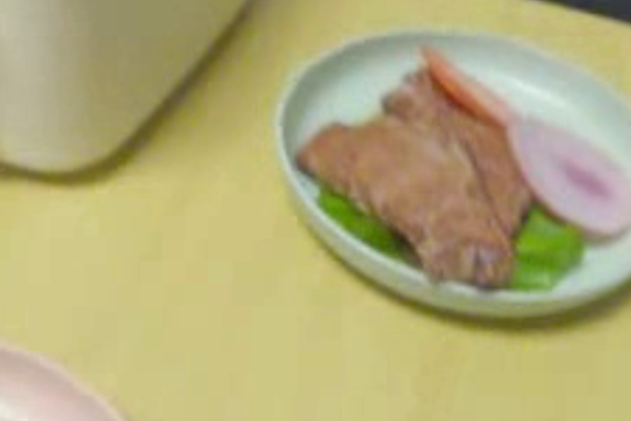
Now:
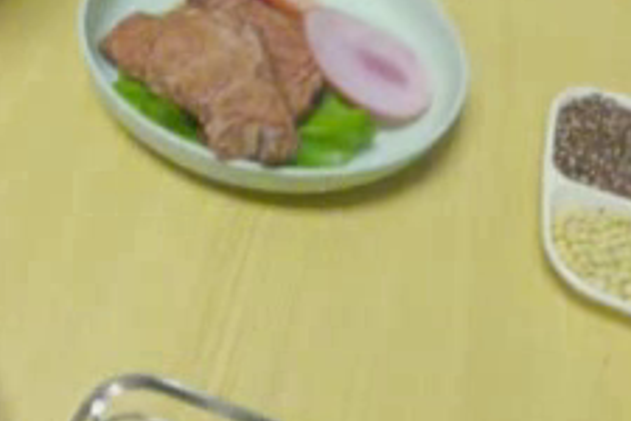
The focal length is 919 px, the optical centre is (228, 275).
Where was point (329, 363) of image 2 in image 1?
out of view
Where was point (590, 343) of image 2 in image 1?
out of view
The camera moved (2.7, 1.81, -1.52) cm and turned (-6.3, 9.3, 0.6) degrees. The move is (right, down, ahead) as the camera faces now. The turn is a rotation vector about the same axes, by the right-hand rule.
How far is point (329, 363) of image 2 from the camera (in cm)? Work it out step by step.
Match in image 1: out of view, so can't triangulate
Depth by eye ≈ 37.4 cm
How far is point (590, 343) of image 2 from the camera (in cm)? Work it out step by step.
Match in image 1: out of view, so can't triangulate
Depth by eye ≈ 39.1 cm
